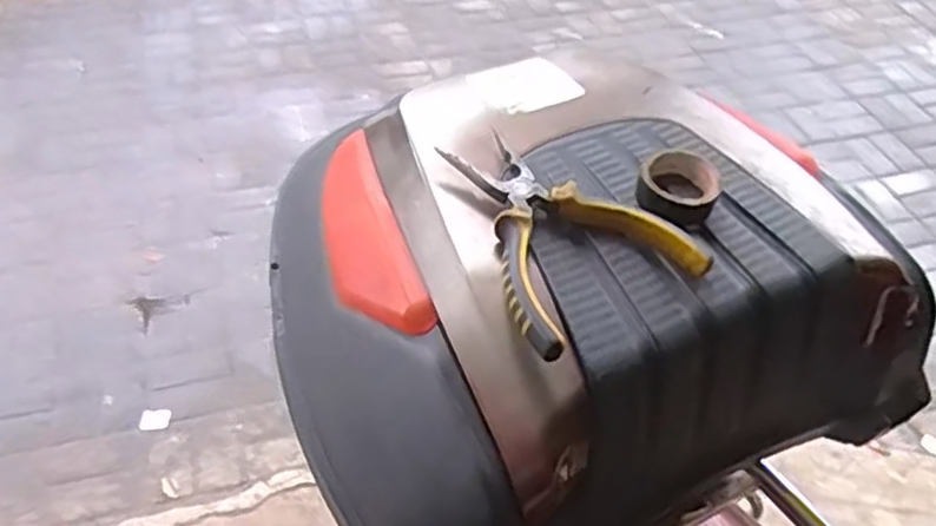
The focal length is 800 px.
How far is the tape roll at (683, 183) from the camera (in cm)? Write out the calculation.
Edge pixels: (635, 189), (721, 189)
True size across the view ≈ 4.7 cm
Size in the image = 721 - 635 = 86 px
Distance = focal length × true size / size in the image = 800 × 4.7 / 86 = 43.7 cm
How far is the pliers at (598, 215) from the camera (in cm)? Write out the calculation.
Edge pixels: (436, 146), (558, 357)
True size across the view ≈ 12.9 cm
Size in the image = √((558 - 436)² + (357 - 146)²) = 244 px
Distance = focal length × true size / size in the image = 800 × 12.9 / 244 = 42.3 cm
